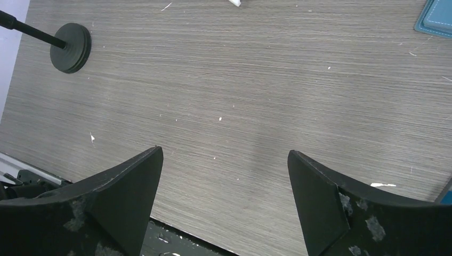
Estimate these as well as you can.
[INFO] remaining TCP advance to the flat light-blue card holder at (438, 16) (centimetres): 18.7
[INFO] the flat light-blue card holder at (438, 16) L-R distance from jaws (centimetres; positive means right): 24.6
